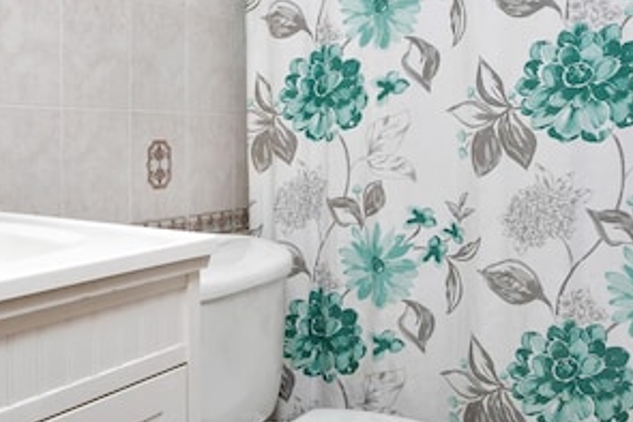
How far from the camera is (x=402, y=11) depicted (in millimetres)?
1428

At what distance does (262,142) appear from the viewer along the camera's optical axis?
162cm

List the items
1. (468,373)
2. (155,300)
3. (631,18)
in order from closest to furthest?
(155,300) → (631,18) → (468,373)

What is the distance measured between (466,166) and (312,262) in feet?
1.33

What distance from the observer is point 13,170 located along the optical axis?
3.87ft

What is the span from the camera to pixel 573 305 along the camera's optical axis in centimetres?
135

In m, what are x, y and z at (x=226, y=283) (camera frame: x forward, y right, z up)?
(1.18, -0.15, -0.12)

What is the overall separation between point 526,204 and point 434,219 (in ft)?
0.58

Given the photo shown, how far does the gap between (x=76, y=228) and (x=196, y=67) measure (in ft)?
2.25

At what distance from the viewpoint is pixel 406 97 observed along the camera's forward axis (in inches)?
56.8

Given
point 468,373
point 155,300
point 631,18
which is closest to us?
point 155,300

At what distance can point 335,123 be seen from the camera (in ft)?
5.02

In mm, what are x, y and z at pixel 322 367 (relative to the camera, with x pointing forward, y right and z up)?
(1616, 8, -333)

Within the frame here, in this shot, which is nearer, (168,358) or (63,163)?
(168,358)

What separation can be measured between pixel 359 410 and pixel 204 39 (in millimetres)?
864

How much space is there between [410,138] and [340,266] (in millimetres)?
316

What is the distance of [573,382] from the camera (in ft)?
4.50

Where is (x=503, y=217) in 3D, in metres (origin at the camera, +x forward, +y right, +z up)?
(1.38, 0.34, -0.01)

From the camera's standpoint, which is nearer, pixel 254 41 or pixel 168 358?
pixel 168 358

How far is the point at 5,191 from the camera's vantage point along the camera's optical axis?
1.17m

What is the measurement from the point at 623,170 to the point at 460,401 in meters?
0.54

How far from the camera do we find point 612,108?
1.27 m

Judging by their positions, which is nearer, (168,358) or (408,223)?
(168,358)
